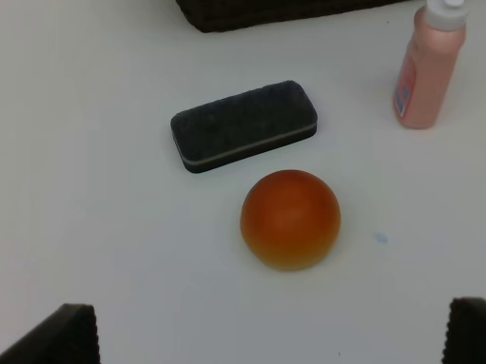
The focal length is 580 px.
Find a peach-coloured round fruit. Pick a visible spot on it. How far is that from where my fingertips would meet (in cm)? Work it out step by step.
Where the fingertips would meet: at (271, 319), depth ≈ 12.4 cm
Peach-coloured round fruit: at (290, 216), depth ≈ 37.1 cm
Ahead = object depth − fingertip depth = 37.1 − 12.4 = 24.7 cm
Right of the fingertips ≈ 1.9 cm
Down from the fingertips ≈ -0.6 cm
Distance = √(ahead² + right² + down²) = √(24.7² + 1.9² + (-0.6)²) = 24.8 cm
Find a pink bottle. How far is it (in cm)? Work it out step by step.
Position in the image: (439, 23)
Edges: (407, 52), (454, 64)
Size in pixels = √((454 − 407)² + (64 − 52)²) = 49 px
Real size ≈ 3.4 cm
Distance from the camera = focal length × real size ÷ size in pixels = 580 × 3.4 ÷ 49 = 40.2 cm
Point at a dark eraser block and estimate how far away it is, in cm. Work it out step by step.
Position in the image: (223, 132)
Edges: (176, 146), (311, 103)
Size in pixels = √((311 − 176)² + (146 − 103)²) = 142 px
Real size ≈ 11.4 cm
Distance from the camera = focal length × real size ÷ size in pixels = 580 × 11.4 ÷ 142 = 46.6 cm
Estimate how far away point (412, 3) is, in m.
0.560
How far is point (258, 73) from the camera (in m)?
0.506
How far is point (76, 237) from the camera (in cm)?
41.0
